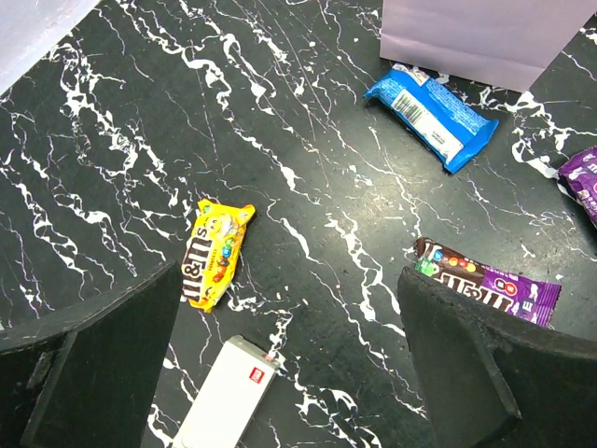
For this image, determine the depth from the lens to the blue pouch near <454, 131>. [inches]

13.8 inches.

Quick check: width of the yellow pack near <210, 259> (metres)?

0.053 metres.

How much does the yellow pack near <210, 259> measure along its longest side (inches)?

4.4 inches.

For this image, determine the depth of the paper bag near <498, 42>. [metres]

0.306 metres.

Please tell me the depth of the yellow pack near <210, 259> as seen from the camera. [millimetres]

377 millimetres.

